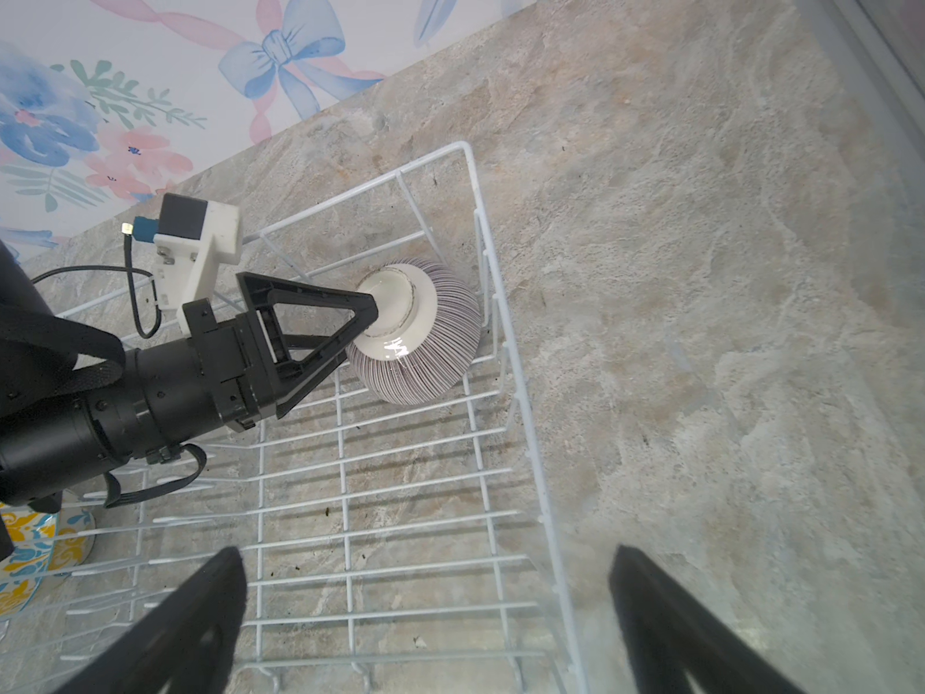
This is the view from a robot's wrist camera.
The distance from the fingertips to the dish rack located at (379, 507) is 9 in.
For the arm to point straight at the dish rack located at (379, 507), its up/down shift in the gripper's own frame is 6 in down.
